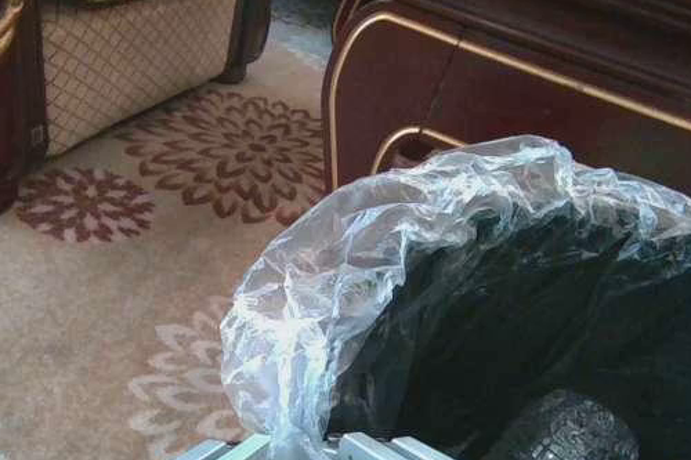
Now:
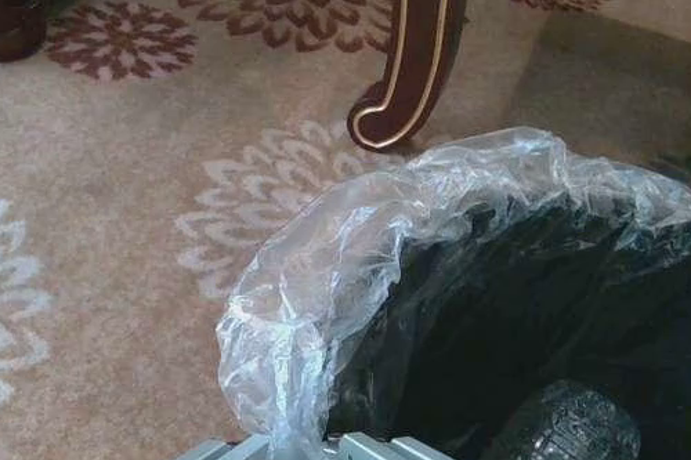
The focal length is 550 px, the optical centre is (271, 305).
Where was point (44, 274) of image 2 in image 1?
[2, 435]
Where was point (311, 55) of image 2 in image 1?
[255, 227]
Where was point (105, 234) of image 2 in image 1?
[63, 395]
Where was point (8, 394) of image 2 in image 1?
out of view
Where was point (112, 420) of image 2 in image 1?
out of view
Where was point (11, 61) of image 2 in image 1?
out of view
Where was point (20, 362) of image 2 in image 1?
out of view
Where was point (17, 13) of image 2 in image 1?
out of view
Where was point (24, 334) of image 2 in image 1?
out of view
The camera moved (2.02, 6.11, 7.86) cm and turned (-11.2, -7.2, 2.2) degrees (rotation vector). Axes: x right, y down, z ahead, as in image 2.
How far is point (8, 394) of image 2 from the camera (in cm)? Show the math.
In image 1: out of view, so can't triangulate
Depth ≈ 46.6 cm
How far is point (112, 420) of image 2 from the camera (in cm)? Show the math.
In image 1: out of view, so can't triangulate
Depth ≈ 46.3 cm
